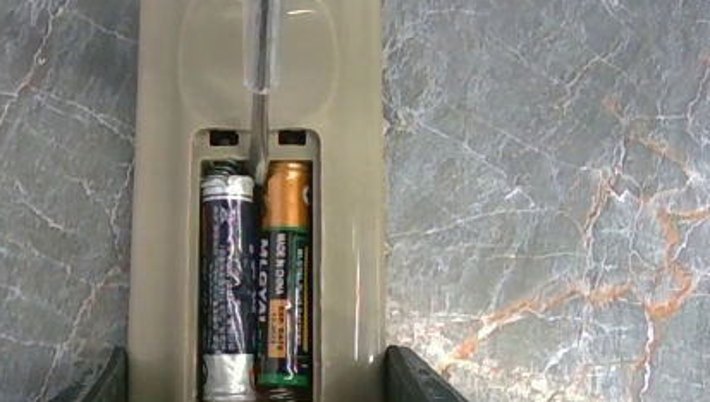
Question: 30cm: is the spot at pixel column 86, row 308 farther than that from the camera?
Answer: No

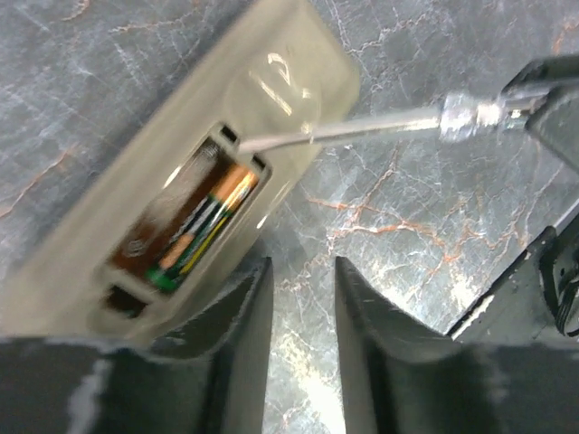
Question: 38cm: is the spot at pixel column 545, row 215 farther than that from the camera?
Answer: No

